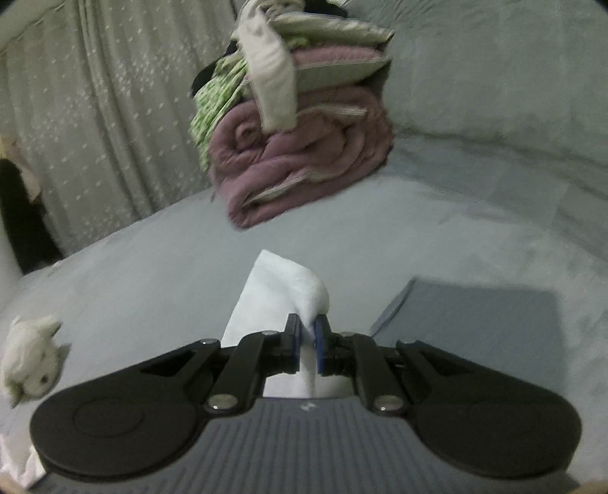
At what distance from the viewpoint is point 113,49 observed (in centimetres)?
138.2

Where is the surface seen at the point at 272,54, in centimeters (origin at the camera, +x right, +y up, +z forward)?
(-8.0, 46.6, 54.8)

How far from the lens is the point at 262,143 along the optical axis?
0.681m

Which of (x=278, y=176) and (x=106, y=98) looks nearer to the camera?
(x=278, y=176)

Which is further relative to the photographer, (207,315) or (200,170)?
(200,170)

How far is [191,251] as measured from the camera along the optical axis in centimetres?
63.4

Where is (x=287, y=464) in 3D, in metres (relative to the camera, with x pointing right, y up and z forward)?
(-0.003, -0.038, 0.040)

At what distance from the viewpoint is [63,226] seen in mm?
1748

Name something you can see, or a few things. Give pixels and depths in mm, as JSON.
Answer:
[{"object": "folded grey garment", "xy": [475, 323], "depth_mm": 195}]

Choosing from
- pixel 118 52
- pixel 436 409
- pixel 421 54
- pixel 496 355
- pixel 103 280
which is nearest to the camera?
pixel 436 409

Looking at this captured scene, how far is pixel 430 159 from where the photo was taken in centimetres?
59.3

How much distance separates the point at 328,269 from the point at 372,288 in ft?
0.284

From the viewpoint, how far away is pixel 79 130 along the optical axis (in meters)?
1.536

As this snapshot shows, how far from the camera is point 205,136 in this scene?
2.291ft

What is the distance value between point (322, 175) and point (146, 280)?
1.642 feet

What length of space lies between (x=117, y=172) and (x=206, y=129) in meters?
1.642

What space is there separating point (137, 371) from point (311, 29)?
0.814 metres

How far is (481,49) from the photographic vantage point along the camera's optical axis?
1.189 feet
